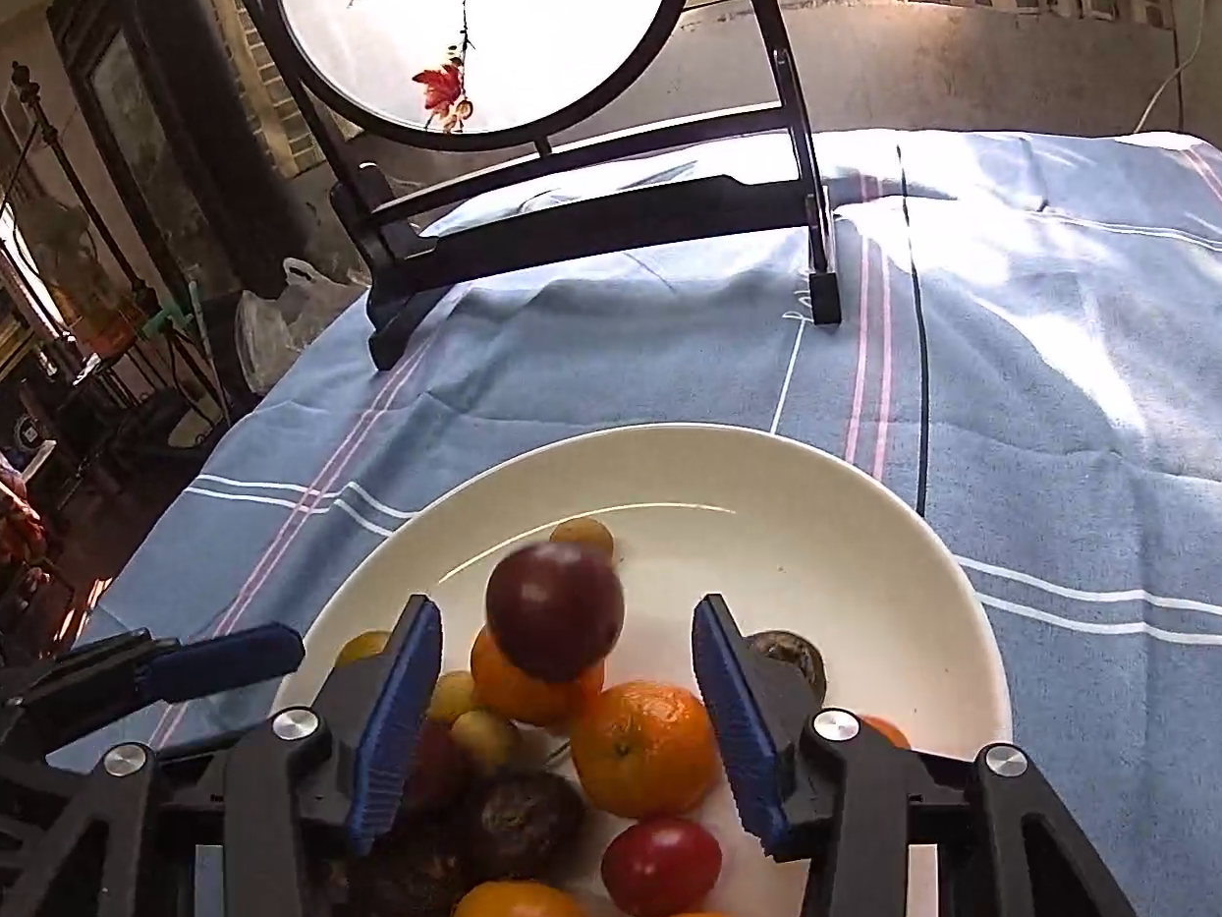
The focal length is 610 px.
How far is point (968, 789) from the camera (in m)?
0.07
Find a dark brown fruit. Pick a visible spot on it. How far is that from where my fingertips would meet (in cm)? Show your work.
Where the fingertips would meet: pixel (574, 623), depth ≈ 12.9 cm
Dark brown fruit: pixel (556, 601), depth ≈ 15.8 cm
Forward = object depth - fingertip depth = 15.8 - 12.9 = 2.9 cm
Right of the fingertips ≈ -0.4 cm
Down from the fingertips ≈ 0.2 cm
Straight-line distance = sqrt(forward^2 + right^2 + down^2) = sqrt(2.9^2 + (-0.4)^2 + 0.2^2) = 2.9 cm
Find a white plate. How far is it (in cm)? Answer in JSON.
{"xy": [807, 547], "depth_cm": 19.9}
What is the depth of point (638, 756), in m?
0.15
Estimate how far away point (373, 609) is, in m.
0.25
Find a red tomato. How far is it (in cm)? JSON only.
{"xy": [660, 867], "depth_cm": 12.8}
